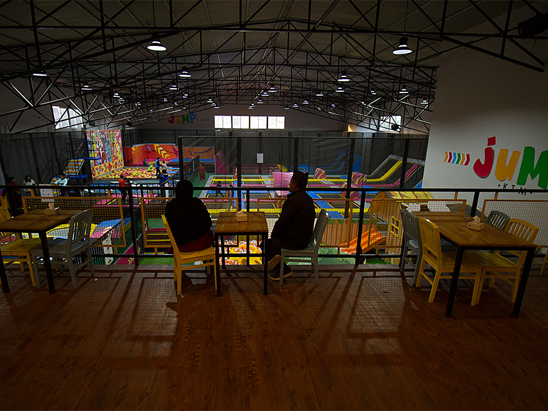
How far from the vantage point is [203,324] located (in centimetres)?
247

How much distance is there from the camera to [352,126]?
2388cm

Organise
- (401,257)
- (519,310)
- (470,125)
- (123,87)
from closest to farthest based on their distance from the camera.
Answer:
(519,310), (401,257), (470,125), (123,87)

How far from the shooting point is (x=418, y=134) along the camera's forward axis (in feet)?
54.9

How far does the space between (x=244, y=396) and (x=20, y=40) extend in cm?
941

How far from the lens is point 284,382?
6.37 feet

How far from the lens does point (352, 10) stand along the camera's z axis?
706cm

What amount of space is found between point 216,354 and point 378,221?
26.3 ft

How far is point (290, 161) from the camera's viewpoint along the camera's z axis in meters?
12.4

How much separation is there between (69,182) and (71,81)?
182 inches

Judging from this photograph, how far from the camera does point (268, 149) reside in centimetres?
1471

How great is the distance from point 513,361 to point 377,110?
64.0 ft

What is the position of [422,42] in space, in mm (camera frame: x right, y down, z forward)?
(4220, -4666, 8761)

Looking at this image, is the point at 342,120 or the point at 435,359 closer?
the point at 435,359

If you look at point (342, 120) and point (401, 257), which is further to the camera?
point (342, 120)

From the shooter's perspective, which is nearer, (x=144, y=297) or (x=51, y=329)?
(x=51, y=329)

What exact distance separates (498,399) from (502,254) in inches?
100

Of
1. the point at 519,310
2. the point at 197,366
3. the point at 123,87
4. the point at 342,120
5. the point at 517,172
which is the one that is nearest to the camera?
the point at 197,366

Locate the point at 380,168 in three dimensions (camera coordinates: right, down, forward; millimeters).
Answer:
(5218, -1832, 15058)

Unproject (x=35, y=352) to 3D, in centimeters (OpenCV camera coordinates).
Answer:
(-174, 107, 208)

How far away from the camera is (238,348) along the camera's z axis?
87.0 inches

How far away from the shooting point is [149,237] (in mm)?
6023

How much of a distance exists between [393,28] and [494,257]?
282 inches
